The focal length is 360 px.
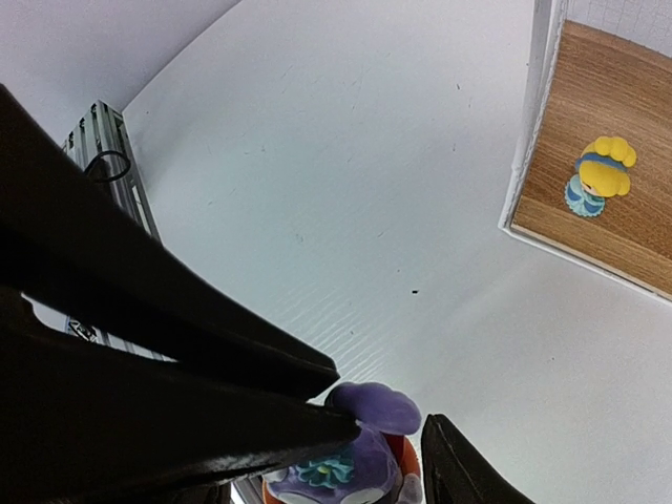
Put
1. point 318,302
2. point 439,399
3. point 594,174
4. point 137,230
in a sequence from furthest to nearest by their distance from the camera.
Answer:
1. point 318,302
2. point 439,399
3. point 594,174
4. point 137,230

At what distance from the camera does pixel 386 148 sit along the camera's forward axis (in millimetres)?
247

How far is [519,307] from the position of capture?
18.8 centimetres

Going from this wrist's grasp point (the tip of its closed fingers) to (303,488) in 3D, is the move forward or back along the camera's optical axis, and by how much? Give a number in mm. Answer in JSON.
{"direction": "back", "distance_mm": 17}

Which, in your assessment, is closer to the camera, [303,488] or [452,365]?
[303,488]

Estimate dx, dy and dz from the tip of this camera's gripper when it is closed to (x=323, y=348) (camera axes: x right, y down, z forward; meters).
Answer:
(-0.002, 0.009, 0.134)

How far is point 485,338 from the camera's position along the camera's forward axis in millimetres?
192

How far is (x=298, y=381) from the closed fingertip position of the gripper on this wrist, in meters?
0.04

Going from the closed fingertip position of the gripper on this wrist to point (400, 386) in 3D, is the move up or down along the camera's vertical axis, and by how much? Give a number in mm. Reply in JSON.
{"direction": "down", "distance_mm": 28}

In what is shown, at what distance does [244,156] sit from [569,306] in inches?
10.58

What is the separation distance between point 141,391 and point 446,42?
31.1 cm

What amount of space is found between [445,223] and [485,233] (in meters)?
0.03

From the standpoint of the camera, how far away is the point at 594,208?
168 millimetres

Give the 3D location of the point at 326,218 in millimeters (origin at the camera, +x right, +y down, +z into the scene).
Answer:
(-2, -24, 251)

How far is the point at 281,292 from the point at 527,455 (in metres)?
0.19

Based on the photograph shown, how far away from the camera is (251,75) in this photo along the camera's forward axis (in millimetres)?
324

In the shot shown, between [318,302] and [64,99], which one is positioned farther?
[64,99]

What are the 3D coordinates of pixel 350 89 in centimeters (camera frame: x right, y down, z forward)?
(1.8, -13.2, 27.3)

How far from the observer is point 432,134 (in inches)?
9.31

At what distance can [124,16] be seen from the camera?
1.062 feet

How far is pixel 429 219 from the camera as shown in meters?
0.22

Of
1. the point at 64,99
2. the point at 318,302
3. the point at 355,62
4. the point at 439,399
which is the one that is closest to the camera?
the point at 439,399

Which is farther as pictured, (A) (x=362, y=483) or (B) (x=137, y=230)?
(A) (x=362, y=483)

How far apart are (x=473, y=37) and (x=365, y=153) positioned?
0.14 m

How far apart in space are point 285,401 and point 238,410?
1.0 cm

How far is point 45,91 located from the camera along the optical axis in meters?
0.33

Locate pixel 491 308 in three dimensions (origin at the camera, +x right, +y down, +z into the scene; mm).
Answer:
(95, 32, 194)
